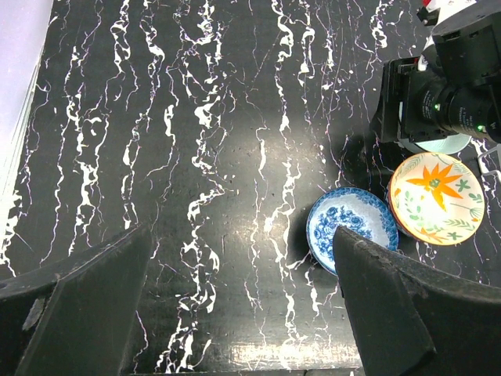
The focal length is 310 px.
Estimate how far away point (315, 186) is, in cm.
45.0
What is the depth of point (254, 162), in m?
0.453
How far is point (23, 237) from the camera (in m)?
0.400
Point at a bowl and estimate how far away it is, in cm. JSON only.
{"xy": [435, 195], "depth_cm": 43.0}
